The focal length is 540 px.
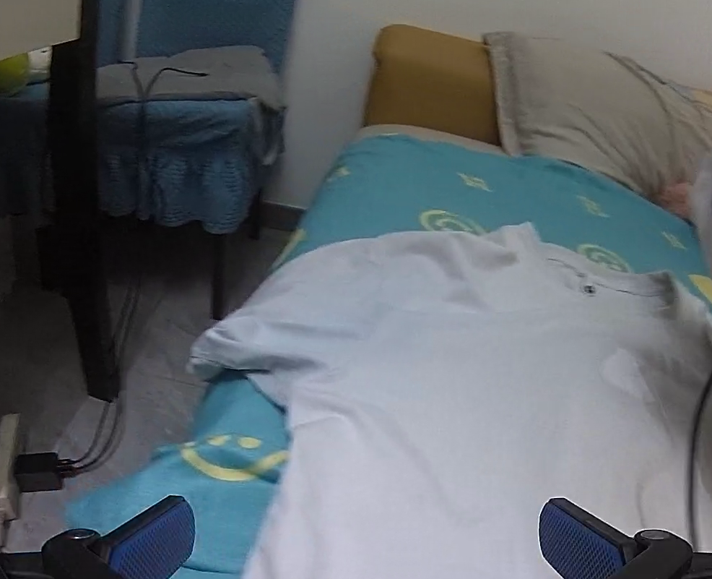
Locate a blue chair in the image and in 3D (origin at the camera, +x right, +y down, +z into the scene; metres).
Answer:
(216, 4), at (-0.307, -0.648, 1.058)

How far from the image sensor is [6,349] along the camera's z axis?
33.93 inches

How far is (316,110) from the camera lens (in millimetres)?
1209

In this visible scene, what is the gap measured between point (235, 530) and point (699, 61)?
4.333 feet

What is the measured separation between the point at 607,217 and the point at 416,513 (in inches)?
26.19

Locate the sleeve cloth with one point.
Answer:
(702,209)

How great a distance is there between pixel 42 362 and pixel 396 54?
2.908 ft

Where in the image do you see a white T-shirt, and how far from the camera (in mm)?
(479,404), 340 mm

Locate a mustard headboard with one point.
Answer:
(428,71)

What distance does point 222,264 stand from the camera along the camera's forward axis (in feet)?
3.206

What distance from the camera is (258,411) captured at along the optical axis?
1.076ft

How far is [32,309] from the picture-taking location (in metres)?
0.965

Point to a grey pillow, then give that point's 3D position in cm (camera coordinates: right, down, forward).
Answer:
(594, 108), at (43.8, -35.4, 90.0)

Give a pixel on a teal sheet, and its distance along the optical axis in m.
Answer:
(435,187), 0.700 m

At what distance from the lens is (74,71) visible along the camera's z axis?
52.5cm

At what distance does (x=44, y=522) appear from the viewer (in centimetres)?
59.8

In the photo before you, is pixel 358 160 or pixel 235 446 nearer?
pixel 235 446

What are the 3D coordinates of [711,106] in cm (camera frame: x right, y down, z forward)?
(76.1, -43.4, 94.1)

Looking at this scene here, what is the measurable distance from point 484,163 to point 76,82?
60.2 cm

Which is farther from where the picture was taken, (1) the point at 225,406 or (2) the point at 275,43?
(2) the point at 275,43

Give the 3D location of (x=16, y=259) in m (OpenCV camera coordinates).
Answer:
(-0.807, -0.102, 1.103)

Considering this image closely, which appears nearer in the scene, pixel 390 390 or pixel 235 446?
pixel 235 446

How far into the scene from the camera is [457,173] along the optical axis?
76.9cm
